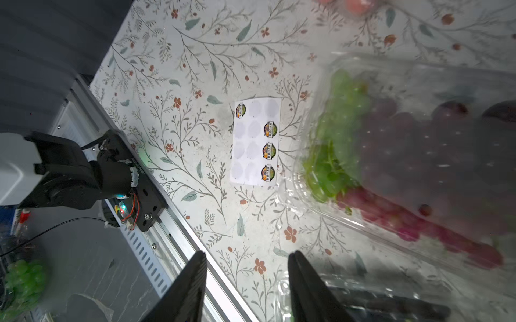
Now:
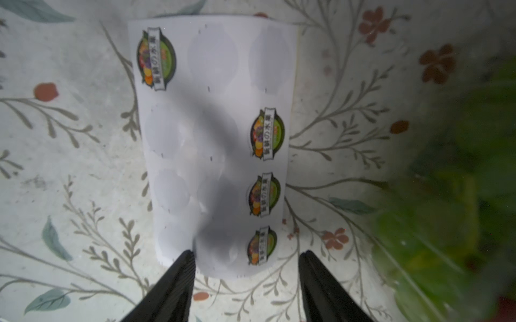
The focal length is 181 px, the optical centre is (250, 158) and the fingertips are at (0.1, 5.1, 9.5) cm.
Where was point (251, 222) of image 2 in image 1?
[263, 160]
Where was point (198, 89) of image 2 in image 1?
[250, 117]
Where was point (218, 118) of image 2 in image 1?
[255, 124]
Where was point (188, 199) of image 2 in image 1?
[244, 152]
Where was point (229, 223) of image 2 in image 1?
[255, 160]
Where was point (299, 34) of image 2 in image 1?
[281, 100]
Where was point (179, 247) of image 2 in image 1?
[238, 173]
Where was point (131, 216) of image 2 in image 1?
[224, 161]
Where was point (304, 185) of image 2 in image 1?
[285, 150]
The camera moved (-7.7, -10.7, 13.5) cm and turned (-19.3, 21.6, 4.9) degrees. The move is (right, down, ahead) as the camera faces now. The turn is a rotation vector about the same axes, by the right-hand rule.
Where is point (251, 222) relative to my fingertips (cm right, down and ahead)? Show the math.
Same point in image 1: (263, 160)
Lens distortion: small
Corrected for the turn = (263, 160) rotated by (19.3, -21.6, -4.9) degrees = (188, 97)
Disparity in y = 97 - 222 = -125 px
Pixels from centre = 97 - 158 = -61 px
Depth = (focal length × move down - pixels from centre × move ahead) / disparity = (181 × (-10.7) - (-61) × 13.5) / (-125) = (-1936.7 - (-823.5)) / (-125) = -1113.2 / (-125) = 8.9 cm
Right of the camera ≈ 0.1 cm
Down from the camera ≈ 3.0 cm
From the fingertips = (right, down, depth) - fingertips = (0.1, 3.0, 8.9) - (0.1, 5.1, 9.5) = (0.0, -2.1, -0.6) cm
Would the fingertips close on that exact spot? no
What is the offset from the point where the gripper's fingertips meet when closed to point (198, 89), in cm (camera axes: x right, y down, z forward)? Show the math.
Same point in image 1: (250, 117)
Lens distortion: small, but non-square pixels can throw off triangulation
Depth by eye ≈ 7.6 cm
Right of the camera ≈ -2.2 cm
Down from the camera ≈ -2.7 cm
From the fingertips = (right, down, depth) - fingertips = (-2.2, -2.7, 7.6) - (0.1, 5.1, 9.5) = (-2.3, -7.8, -1.9) cm
Would the fingertips close on that exact spot? no
